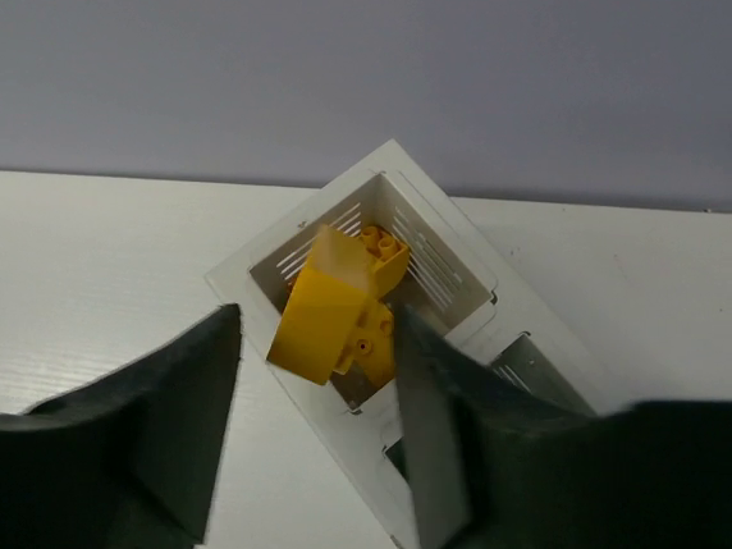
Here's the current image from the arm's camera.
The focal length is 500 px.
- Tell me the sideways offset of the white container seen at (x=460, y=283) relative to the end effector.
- About 6.3 centimetres to the right.
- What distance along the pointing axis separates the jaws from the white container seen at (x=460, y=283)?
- 5.7 centimetres forward.
